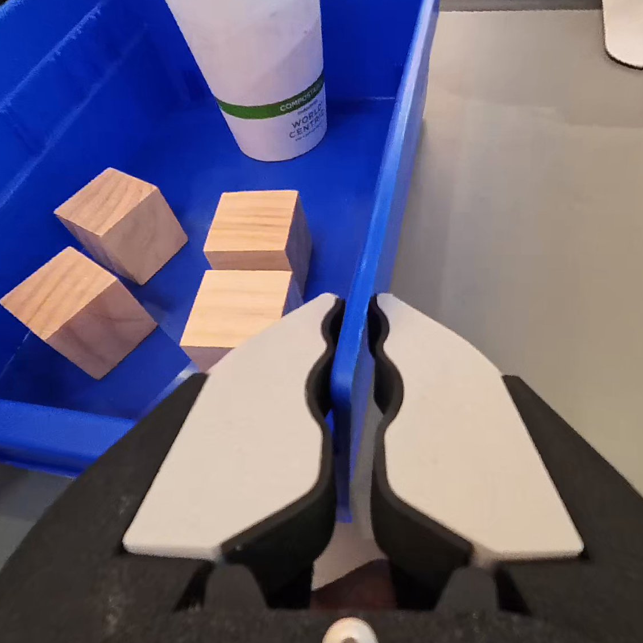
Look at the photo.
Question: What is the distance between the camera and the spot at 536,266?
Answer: 22.7 cm

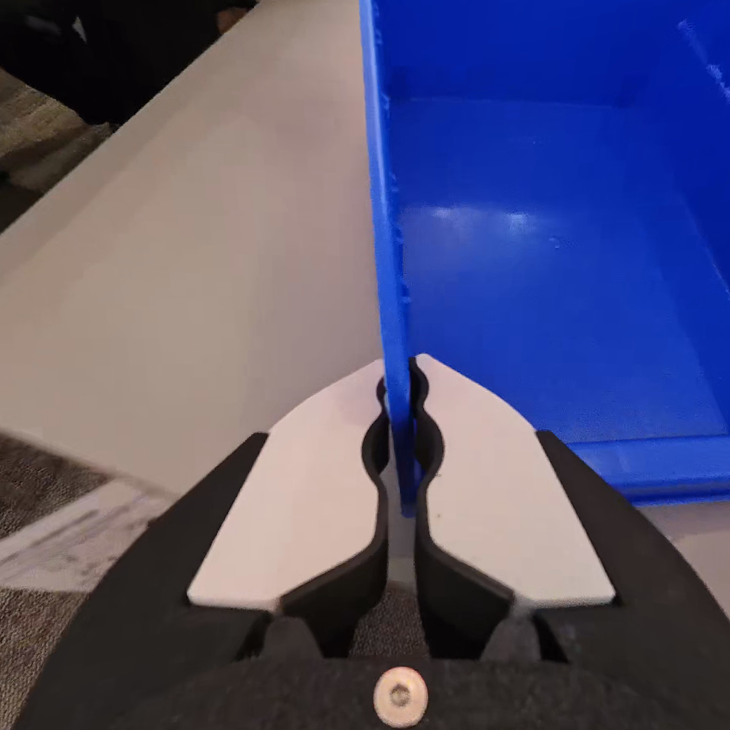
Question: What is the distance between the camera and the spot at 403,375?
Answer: 10.9 cm

